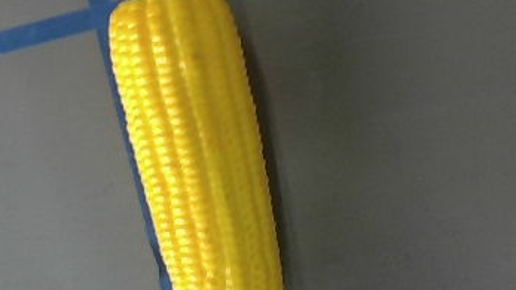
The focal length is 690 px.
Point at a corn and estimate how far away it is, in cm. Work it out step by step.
Position in the image: (176, 42)
Opposite edges: (151, 220), (267, 194)
Size in the image = sqrt((267 - 151)^2 + (220 - 194)^2) = 119 px
True size: about 4.8 cm
Depth = focal length * true size / size in the image = 690 * 4.8 / 119 = 27.8 cm
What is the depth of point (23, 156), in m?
0.311
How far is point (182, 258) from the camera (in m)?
0.271
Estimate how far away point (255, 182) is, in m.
0.270
